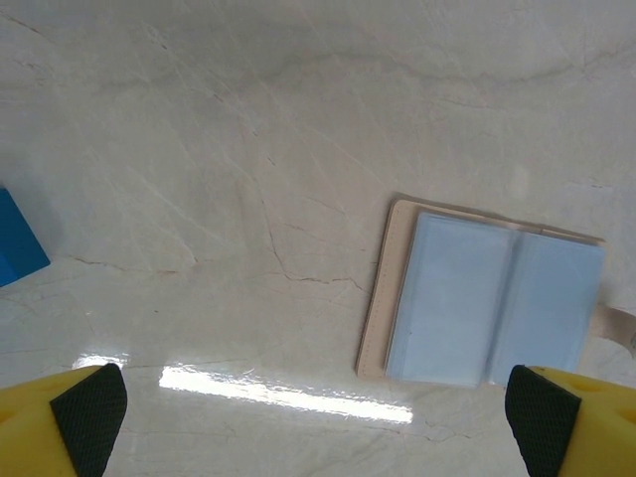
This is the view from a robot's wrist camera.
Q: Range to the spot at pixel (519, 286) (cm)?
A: 23.2 cm
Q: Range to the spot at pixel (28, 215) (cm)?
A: 17.6 cm
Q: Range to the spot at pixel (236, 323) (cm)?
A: 20.5 cm
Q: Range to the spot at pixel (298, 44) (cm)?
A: 19.3 cm
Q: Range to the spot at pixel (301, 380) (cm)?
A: 21.8 cm
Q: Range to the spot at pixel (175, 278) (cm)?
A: 19.5 cm
